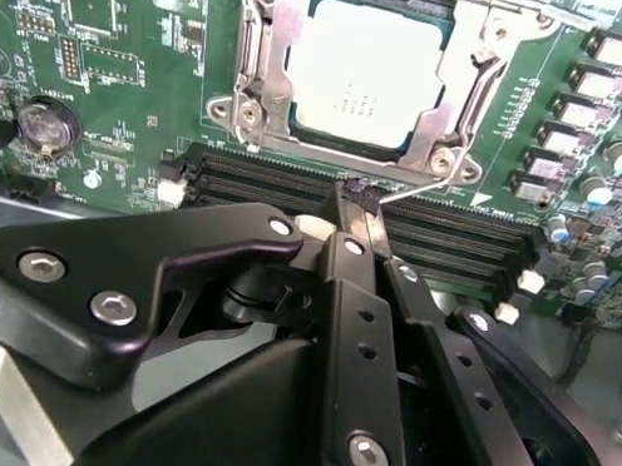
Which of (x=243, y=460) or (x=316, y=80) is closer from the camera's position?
(x=243, y=460)

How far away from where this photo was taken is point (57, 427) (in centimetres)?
6.3

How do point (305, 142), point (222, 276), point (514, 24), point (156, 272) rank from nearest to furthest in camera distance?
point (156, 272) → point (222, 276) → point (514, 24) → point (305, 142)

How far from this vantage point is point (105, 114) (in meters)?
0.190

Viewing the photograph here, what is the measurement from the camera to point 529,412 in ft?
0.330

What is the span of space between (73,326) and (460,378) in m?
0.064

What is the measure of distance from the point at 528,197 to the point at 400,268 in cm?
7.9

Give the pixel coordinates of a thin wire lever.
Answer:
[414, 192]

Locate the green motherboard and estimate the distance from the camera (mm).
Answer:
(127, 20), 165 mm

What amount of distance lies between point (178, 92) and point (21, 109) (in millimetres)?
62

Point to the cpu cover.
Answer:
[470,56]

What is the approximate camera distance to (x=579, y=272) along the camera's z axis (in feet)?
0.679

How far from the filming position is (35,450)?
0.066m

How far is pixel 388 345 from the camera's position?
8.7cm

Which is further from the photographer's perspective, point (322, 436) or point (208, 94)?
point (208, 94)

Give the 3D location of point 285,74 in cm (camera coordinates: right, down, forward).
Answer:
(-0.8, -5.1, 16.2)

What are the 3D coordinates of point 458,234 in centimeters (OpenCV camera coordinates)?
(6.0, 0.1, 20.1)

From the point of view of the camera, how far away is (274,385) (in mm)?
77

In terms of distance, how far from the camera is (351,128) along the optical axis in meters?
0.170

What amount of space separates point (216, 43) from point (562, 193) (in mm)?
135
